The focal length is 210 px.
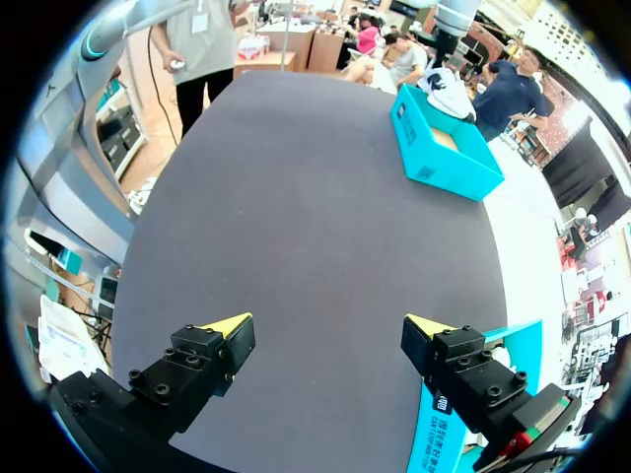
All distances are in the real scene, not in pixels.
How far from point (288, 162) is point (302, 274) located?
0.267 m

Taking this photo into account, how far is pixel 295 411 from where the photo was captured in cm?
25.7

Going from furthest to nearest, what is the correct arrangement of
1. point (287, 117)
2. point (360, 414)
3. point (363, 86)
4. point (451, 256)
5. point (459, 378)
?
point (363, 86)
point (287, 117)
point (451, 256)
point (360, 414)
point (459, 378)

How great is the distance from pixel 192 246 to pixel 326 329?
29.0 cm

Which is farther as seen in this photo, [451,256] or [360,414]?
[451,256]

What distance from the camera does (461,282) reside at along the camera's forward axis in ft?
1.372

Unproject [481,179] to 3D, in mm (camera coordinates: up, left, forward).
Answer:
(180, -438, 460)

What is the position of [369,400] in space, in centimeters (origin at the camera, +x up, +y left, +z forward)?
(-28.0, -7.1, 28.5)

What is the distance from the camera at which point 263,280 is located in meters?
0.340

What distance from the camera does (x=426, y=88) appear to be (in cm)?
44.3

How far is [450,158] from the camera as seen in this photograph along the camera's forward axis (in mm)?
418

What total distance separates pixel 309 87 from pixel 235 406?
96.8cm

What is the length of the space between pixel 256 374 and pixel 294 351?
7.7cm

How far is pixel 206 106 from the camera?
1.569 meters

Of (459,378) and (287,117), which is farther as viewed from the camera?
(287,117)

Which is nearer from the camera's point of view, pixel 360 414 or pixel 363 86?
pixel 360 414

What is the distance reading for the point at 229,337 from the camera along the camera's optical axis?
0.081 meters

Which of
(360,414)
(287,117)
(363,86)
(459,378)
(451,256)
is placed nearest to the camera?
(459,378)

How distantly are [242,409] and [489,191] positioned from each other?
824mm

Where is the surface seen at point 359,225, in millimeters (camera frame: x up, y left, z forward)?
(35, -62, 421)

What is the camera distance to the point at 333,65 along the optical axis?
2.186m

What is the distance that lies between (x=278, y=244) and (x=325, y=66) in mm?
3116

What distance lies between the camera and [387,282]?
0.383 metres
